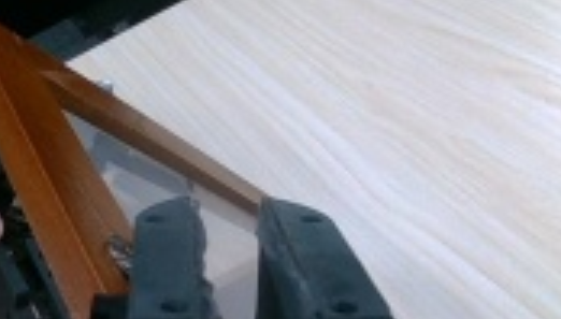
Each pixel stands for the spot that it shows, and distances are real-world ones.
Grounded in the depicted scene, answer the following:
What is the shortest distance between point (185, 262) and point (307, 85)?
0.399 meters

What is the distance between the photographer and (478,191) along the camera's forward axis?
1.330 ft

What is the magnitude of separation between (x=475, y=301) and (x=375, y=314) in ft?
0.970

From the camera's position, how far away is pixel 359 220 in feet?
1.315

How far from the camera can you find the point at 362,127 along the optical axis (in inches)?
17.73

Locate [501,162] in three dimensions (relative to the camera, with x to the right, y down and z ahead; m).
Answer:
(0.121, 0.003, 0.418)

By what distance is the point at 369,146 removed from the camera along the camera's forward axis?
17.25 inches

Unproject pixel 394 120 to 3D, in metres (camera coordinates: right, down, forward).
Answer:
(0.068, -0.023, 0.451)

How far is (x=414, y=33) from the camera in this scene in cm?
50.7

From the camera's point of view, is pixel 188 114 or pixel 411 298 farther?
pixel 188 114

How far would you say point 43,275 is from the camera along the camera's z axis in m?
0.313

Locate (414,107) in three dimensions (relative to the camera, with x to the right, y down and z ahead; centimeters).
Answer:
(8.0, -3.1, 45.6)

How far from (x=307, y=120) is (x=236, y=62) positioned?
0.272 feet

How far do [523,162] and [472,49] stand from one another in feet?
0.335

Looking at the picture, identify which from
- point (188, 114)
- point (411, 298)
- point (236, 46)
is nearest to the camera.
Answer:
point (411, 298)

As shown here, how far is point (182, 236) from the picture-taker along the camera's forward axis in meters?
0.101

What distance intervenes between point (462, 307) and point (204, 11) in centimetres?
31.5

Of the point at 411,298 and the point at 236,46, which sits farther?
the point at 236,46

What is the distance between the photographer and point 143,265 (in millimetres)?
89

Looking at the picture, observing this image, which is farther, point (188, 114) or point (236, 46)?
point (236, 46)

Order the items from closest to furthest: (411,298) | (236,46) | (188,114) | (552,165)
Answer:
(411,298) → (552,165) → (188,114) → (236,46)

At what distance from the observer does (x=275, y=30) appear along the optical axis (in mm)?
530

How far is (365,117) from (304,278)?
14.73 inches
